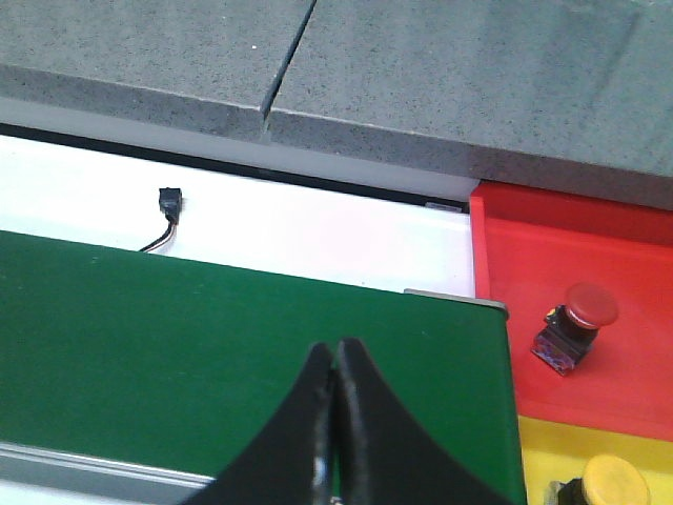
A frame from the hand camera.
If the gripper must avoid moving toward the yellow button at pixel 612,485, should it shift right or left in the camera image?

left

If the yellow tray at pixel 542,463 slid sideways at a constant speed, which way, left or right, would get it out of the photo sooner?

right

Should the operator aim the camera further right or left to frame the yellow button at pixel 612,485 in the middle?

right

